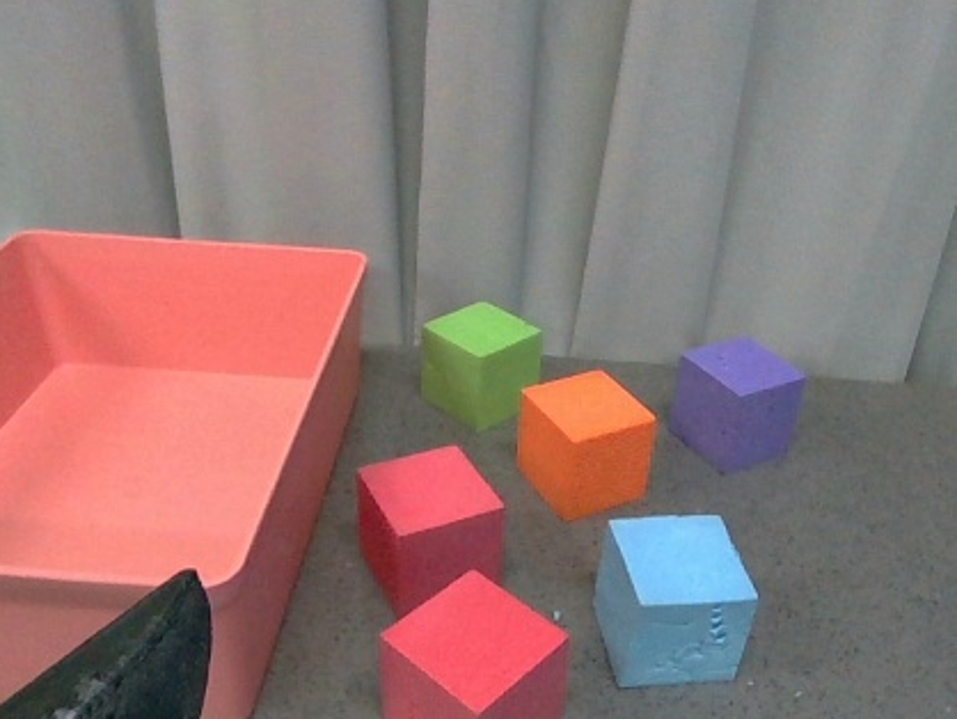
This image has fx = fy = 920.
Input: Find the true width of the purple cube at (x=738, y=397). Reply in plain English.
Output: The physical width of the purple cube at (x=738, y=397) comes out to 80 millimeters.
